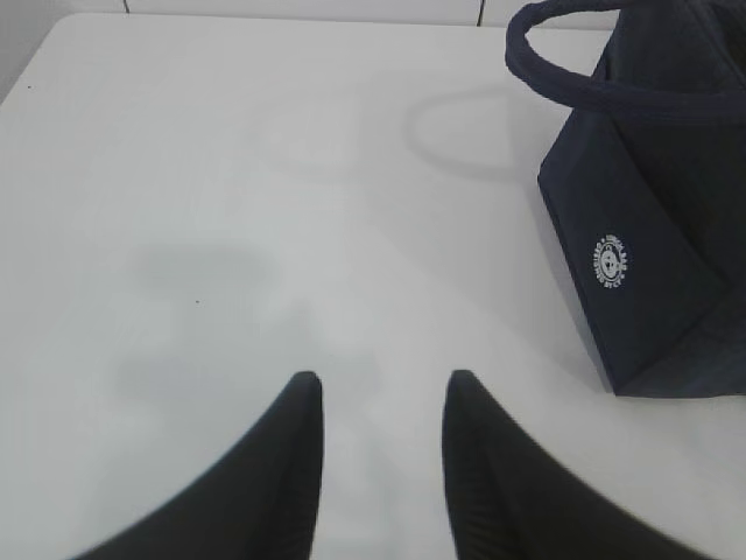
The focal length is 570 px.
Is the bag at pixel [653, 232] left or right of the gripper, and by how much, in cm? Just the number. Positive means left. -11.5
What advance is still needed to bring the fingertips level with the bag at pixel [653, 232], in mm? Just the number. 132
